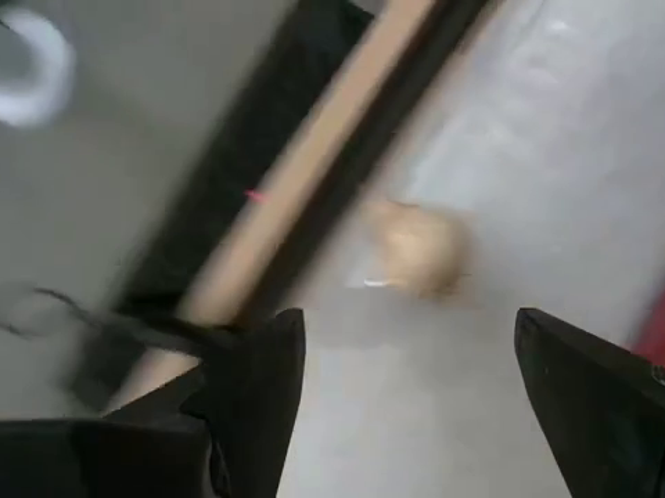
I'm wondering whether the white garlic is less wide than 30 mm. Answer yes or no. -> No.
